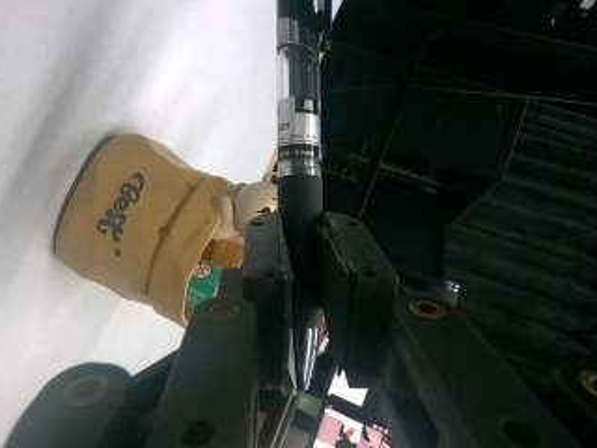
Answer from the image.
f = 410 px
### What's the camera depth reading for point x=125, y=66?
(a) 197 mm
(b) 103 mm
(c) 375 mm
(d) 716 mm
(a)

### Is point x=232, y=92 nearer to the camera than point x=150, y=176, or the other way round?
(a) point x=150, y=176
(b) point x=232, y=92
(a)

### Give an estimate of the distance between point x=163, y=204 and point x=560, y=230.
(a) 3985 mm
(b) 2323 mm
(a)

### Could you estimate how far point x=163, y=204 is from the camera?
(a) 69 mm
(b) 179 mm
(c) 43 mm
(d) 111 mm
(b)

### What is the Euclidean distance between point x=125, y=66 and point x=504, y=135?
(a) 22922 mm
(b) 11113 mm
(c) 2612 mm
(d) 5388 mm
(c)

### What's the distance from my viewpoint to point x=560, y=230?
(a) 2345 mm
(b) 3501 mm
(b)

### How much distance separates the camera from point x=504, y=135?
(a) 2438 mm
(b) 4262 mm
(a)

### Report the depth value at point x=224, y=219.
(a) 98 mm
(b) 179 mm
(c) 29 mm
(d) 53 mm
(b)

